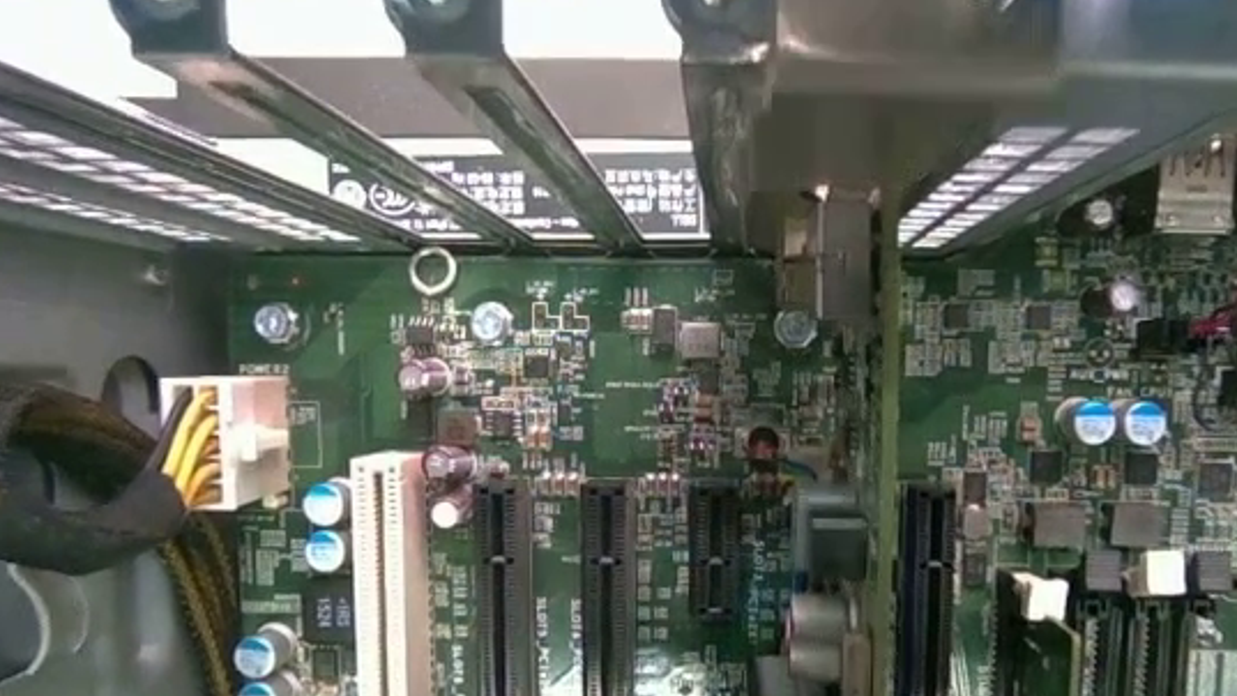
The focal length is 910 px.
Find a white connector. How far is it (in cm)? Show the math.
Location: (252, 404)
Edge pixels: (224, 376), (224, 510)
Span in the image = 510 - 376 = 134 px
Physical span: about 2.3 cm
Depth = focal length * physical span / span in the image = 910 * 2.3 / 134 = 15.6 cm
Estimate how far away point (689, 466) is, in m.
0.177
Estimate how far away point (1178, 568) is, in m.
0.160
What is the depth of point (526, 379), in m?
0.175
